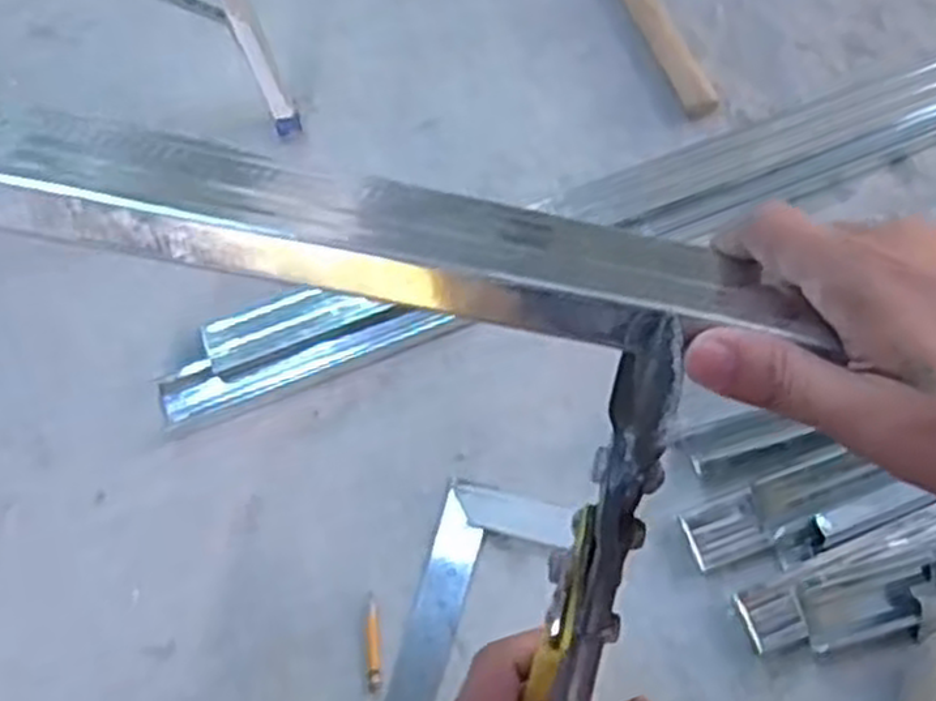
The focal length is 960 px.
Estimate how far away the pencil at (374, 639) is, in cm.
73.7
